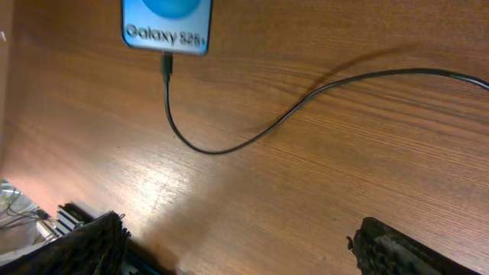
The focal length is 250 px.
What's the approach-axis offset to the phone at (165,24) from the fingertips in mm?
~167 millimetres.
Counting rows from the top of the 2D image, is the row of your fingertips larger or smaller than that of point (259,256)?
Smaller.
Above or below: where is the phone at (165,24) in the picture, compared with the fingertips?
Above.
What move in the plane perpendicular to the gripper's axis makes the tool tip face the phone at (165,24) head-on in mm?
Left: 69 millimetres / up: 71 millimetres.
